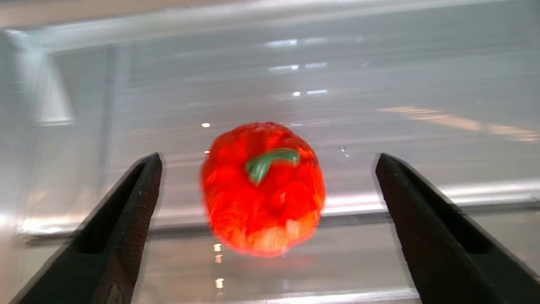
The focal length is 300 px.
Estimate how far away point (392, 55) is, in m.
0.232
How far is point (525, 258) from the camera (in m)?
0.248
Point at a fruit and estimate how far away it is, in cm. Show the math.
Pixel: (263, 190)
Edges: (203, 200), (323, 178)
Apparent span = √((323 − 203)² + (200 − 178)²) = 122 px
Actual span ≈ 7.1 cm
Distance = focal length × actual span / apparent span = 300 × 7.1 / 122 = 17.5 cm
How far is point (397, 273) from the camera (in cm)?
25.7
